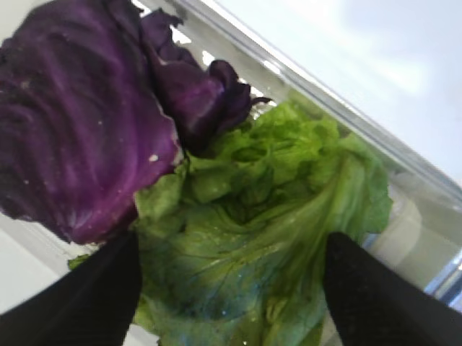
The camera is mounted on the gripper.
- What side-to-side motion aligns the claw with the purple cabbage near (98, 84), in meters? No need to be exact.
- Left by 0.05m
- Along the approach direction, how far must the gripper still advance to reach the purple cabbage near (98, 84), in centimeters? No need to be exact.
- About 3cm
